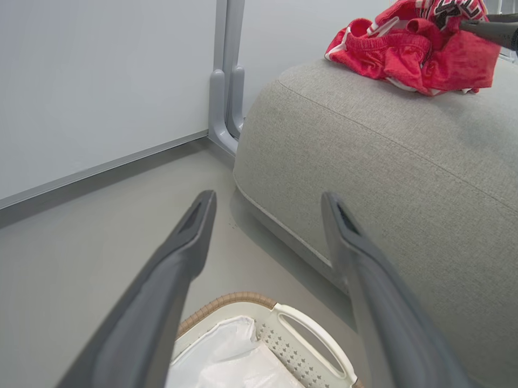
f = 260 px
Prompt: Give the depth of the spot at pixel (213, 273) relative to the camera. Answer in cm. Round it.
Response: 51 cm

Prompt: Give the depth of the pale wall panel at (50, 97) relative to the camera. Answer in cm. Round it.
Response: 43 cm

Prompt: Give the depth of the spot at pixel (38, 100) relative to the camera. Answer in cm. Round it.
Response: 42 cm

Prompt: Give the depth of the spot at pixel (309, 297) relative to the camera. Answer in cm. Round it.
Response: 51 cm

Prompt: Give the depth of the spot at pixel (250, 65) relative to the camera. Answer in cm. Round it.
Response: 72 cm

